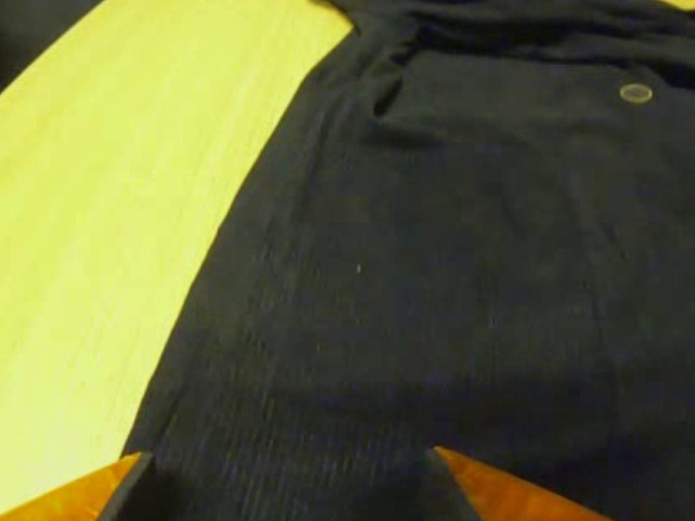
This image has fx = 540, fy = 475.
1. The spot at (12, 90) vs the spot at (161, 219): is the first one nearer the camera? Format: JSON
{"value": false}
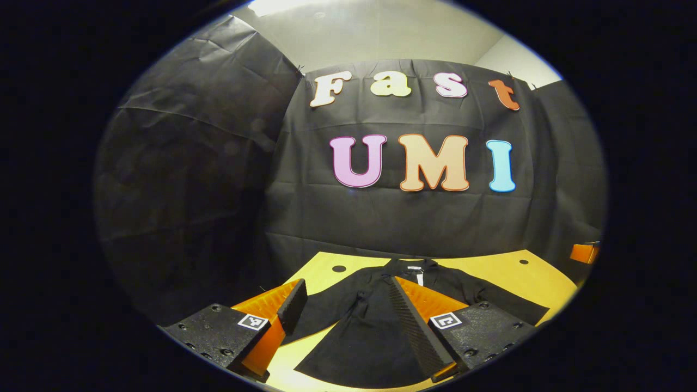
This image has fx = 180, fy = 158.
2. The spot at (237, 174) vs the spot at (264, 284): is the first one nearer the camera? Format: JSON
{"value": true}
